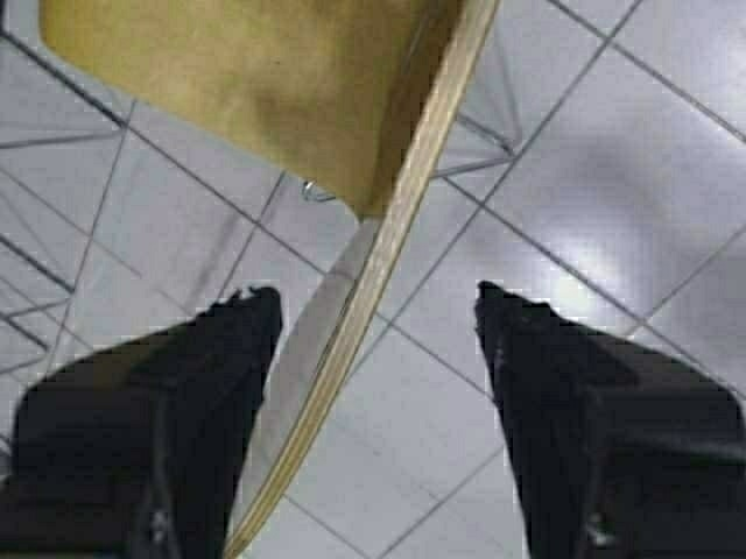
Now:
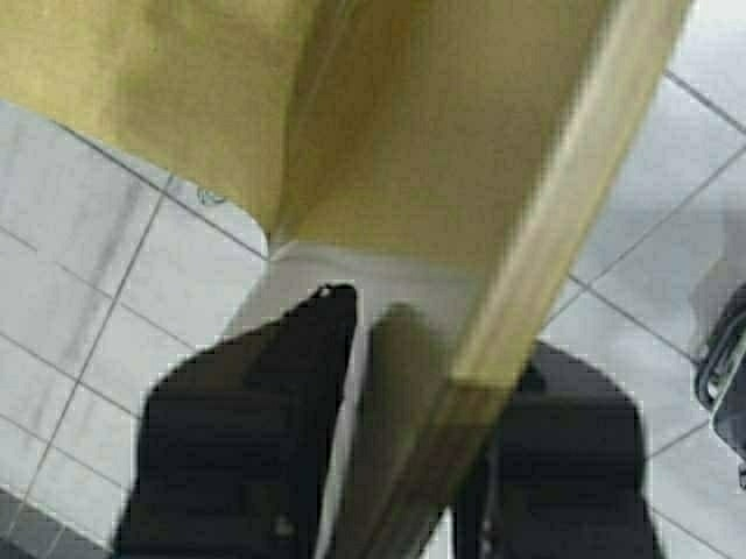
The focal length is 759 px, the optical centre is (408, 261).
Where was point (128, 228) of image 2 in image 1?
[226, 254]
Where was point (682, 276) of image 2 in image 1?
[729, 297]
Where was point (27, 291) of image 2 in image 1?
[134, 315]
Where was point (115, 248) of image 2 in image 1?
[213, 273]
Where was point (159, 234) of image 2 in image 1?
[252, 260]
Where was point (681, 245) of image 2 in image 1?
[726, 266]
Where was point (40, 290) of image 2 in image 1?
[145, 313]
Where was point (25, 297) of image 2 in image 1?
[131, 320]
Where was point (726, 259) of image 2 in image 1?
out of view
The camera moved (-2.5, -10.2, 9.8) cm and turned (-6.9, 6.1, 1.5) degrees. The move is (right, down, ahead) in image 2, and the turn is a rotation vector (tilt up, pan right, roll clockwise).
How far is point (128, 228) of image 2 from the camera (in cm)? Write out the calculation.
Same point in image 1: (226, 254)
Lens distortion: small
With the camera's turn undone = (226, 254) rotated by (6.9, -6.1, -1.5) degrees = (135, 166)
Parallax in y = 166 - 228 = -62 px
Pixels from centre = 166 - 261 = -95 px
Depth = (focal length * move down - pixels from centre * move ahead) / parallax = (759 * (-10.2) - (-95) * 9.8) / (-62) = (-7741.8 - (-931)) / (-62) = -6810.8 / (-62) = 109.9 cm
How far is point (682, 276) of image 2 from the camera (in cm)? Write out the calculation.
Same point in image 1: (729, 297)
Lens distortion: small
With the camera's turn undone = (729, 297) rotated by (6.9, -6.1, -1.5) degrees = (638, 199)
Parallax in y = 199 - 276 = -77 px
Pixels from centre = 199 - 261 = -62 px
Depth = (focal length * move down - pixels from centre * move ahead) / parallax = (759 * (-10.2) - (-62) * 9.8) / (-77) = (-7741.8 - (-607.6)) / (-77) = -7134.2 / (-77) = 92.7 cm
